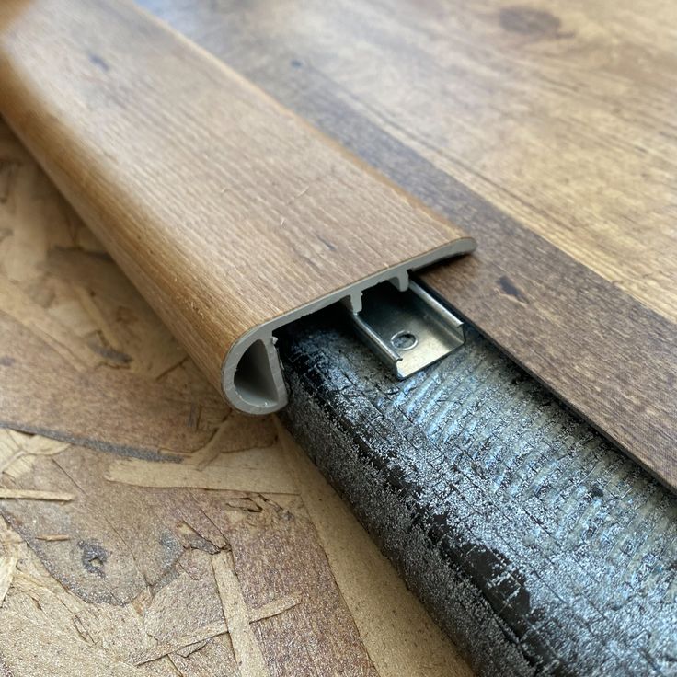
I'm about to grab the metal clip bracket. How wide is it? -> approximately 1.6 cm
